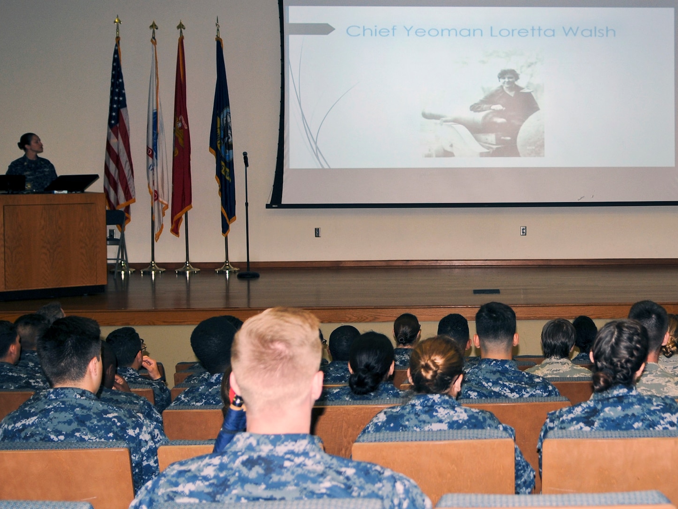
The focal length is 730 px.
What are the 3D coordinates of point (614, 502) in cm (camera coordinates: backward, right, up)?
(-117, 44, -39)

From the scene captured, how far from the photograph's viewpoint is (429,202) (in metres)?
8.07

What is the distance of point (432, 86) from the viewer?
312 inches

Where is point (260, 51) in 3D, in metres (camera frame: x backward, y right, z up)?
(-8.10, -0.87, 2.24)

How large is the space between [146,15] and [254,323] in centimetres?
748

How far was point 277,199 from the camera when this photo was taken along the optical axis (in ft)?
26.6

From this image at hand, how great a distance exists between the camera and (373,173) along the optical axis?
315 inches

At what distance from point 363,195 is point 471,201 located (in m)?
1.19

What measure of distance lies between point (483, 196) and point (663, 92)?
2.19 m

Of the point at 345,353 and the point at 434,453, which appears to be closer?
the point at 434,453

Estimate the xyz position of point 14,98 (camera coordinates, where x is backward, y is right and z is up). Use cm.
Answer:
(-811, -359, 173)

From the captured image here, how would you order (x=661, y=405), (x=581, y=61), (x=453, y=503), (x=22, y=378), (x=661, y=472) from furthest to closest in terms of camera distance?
(x=581, y=61) > (x=22, y=378) > (x=661, y=405) > (x=661, y=472) > (x=453, y=503)

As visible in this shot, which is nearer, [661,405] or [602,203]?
[661,405]

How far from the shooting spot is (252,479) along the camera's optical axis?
125cm

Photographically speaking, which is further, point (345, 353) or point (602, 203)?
point (602, 203)

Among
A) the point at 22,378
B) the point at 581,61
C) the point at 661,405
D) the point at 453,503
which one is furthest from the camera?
the point at 581,61

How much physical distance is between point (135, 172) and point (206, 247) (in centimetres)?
115

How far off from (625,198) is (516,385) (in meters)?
5.87

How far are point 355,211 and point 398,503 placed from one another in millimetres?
7042

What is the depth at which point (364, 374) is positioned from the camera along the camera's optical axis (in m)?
2.58

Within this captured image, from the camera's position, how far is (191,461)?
1.32 m

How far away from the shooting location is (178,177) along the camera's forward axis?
25.7 ft

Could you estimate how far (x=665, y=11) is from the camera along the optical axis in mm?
7807
